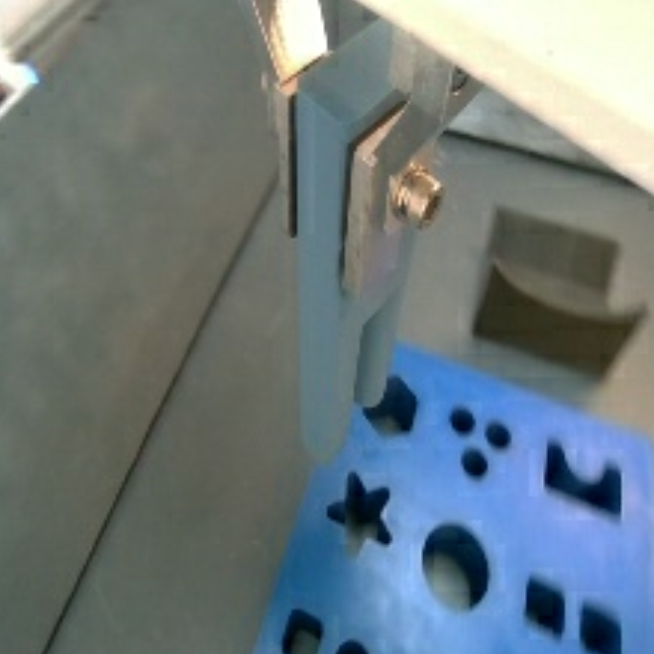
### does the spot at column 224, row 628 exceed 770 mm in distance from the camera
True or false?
false

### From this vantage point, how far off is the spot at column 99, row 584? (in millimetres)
That's 346 mm.

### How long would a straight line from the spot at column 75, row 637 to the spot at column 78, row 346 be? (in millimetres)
Somewhere around 164 mm.

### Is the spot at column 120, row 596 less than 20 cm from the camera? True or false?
false

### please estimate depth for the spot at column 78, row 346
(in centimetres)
It's about 36.6 cm away.

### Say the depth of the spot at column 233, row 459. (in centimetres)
Estimated at 39.4 cm.

